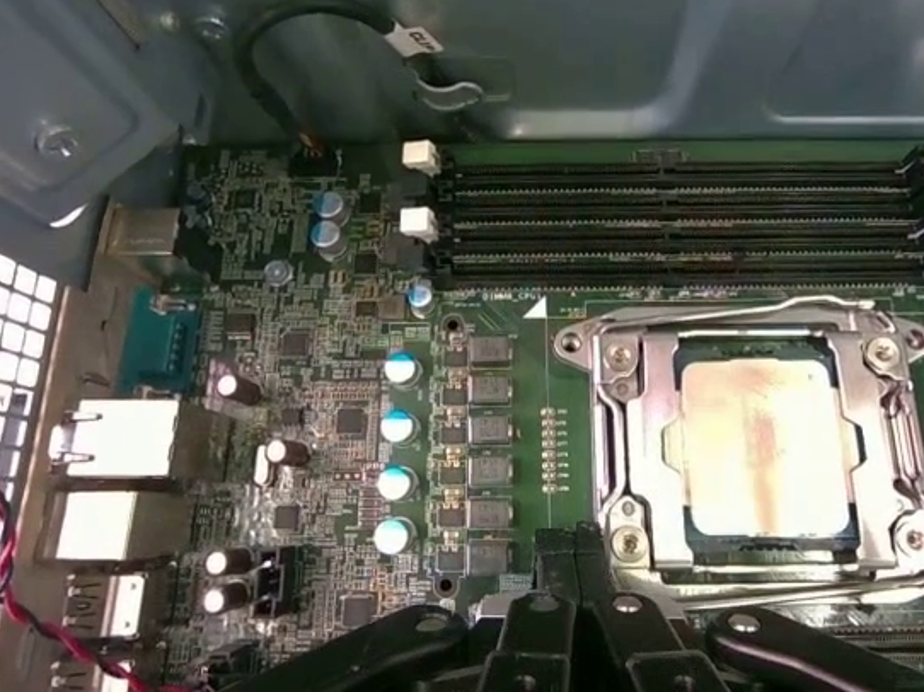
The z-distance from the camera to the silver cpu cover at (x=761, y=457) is 0.166 metres.
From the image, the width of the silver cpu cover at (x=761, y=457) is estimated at 0.083 metres.
